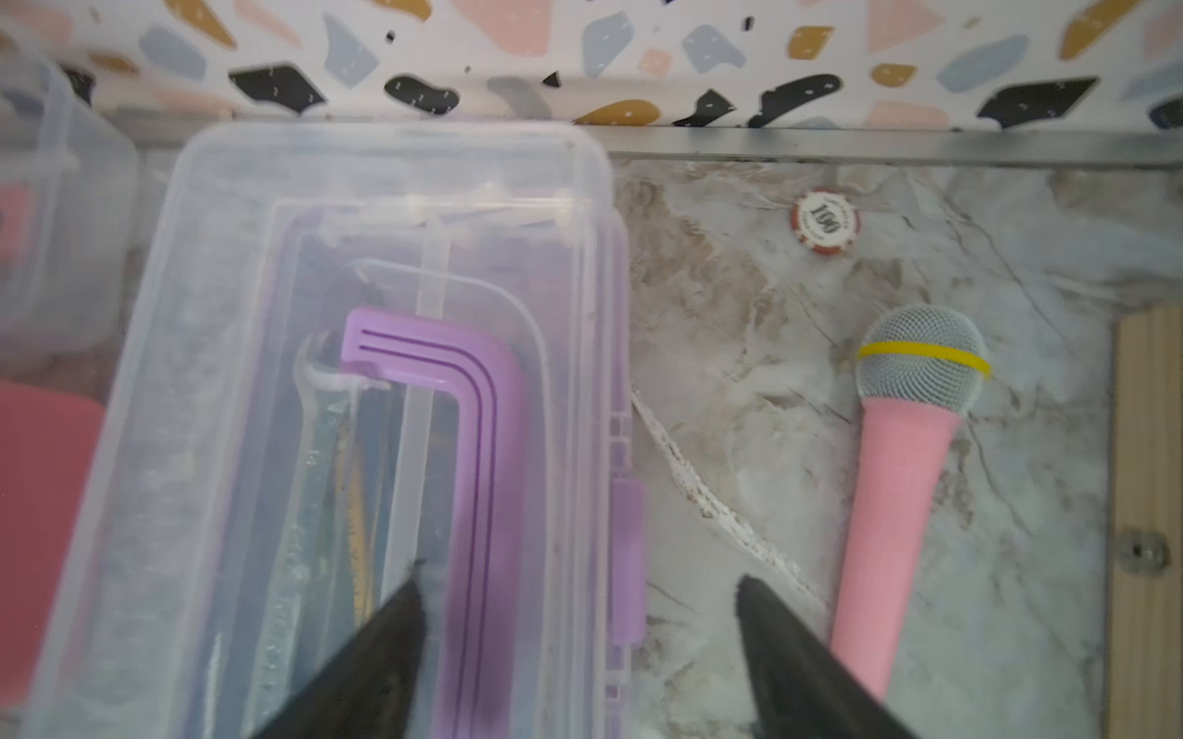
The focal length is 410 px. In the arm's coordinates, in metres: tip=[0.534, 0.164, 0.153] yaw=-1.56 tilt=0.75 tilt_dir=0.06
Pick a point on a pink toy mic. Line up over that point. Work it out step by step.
Pink toy mic: pixel (922, 373)
Going straight down, the gripper lands at: (596, 544)
Gap right in the image ≈ 0.151 m
Gap up in the image ≈ 0.074 m
Image right, in the arm's axes = (cos(yaw), sin(yaw)) = (cos(-1.56), sin(-1.56)) = (0.011, -1.000)
Image up, in the arm's axes = (-sin(yaw), cos(yaw)) = (1.000, 0.011)
Move = gap right × image right + gap up × image up = 0.151 × (0.011, -1.000) + 0.074 × (1.000, 0.011) = (0.076, -0.150) m
Goal = tip + move = (0.534, 0.164) + (0.076, -0.150) = (0.610, 0.014) m
Length of the move = √(0.076² + (-0.150)²) = 0.168 m
Lined up already (within 0.02 m)? 0.168 ≥ 0.02, so no
